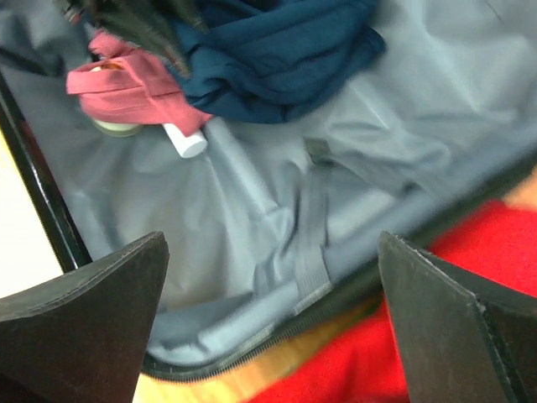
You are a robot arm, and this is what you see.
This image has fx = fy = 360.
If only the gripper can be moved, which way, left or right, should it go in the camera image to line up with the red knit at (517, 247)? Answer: Right.
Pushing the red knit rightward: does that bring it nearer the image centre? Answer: No.
